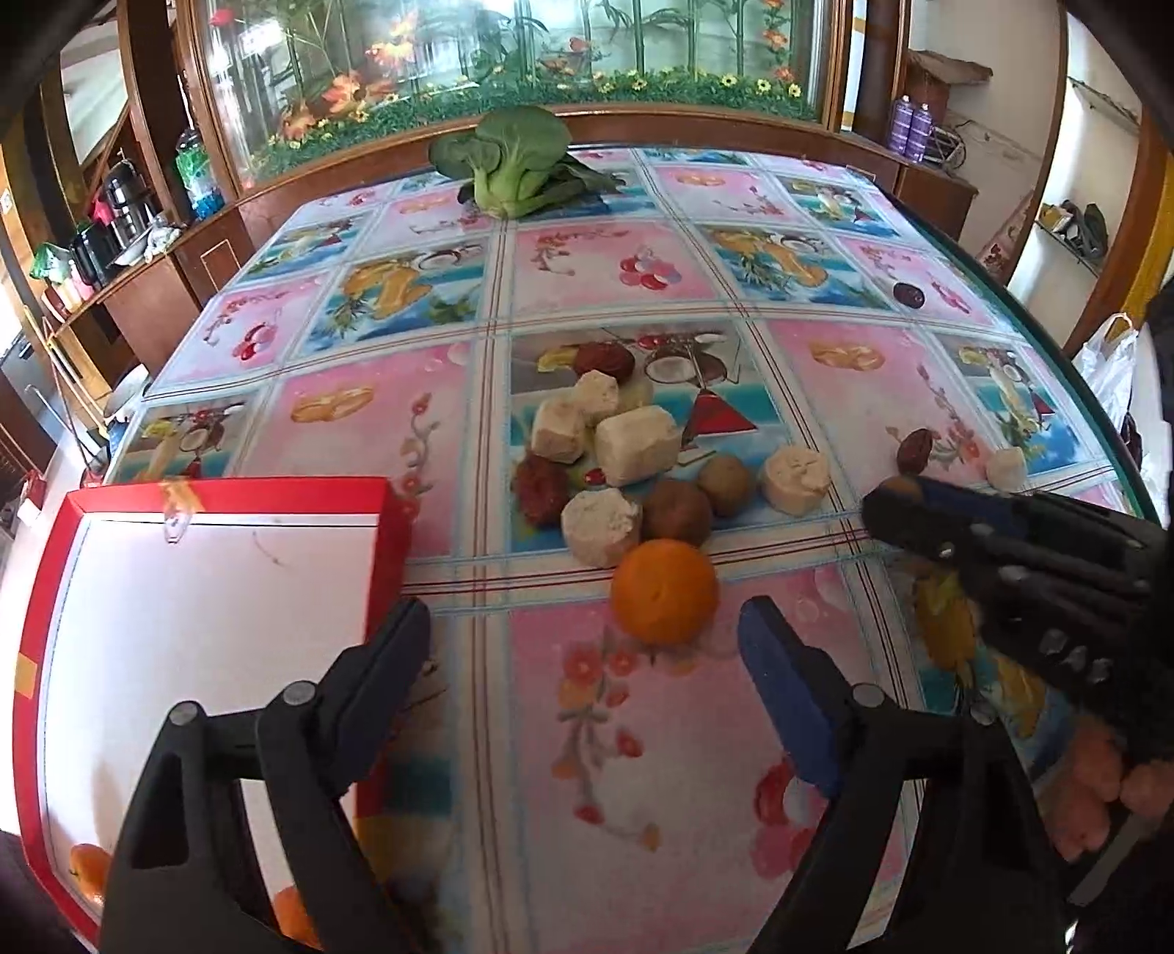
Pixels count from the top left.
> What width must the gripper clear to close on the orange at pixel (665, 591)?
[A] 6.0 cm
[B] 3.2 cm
[B] 3.2 cm
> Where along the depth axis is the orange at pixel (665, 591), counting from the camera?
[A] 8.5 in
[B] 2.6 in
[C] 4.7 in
[C] 4.7 in
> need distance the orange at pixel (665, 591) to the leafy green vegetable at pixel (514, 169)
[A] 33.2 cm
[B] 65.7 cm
[A] 33.2 cm
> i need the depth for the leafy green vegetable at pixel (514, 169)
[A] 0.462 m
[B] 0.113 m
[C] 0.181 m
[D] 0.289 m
[D] 0.289 m
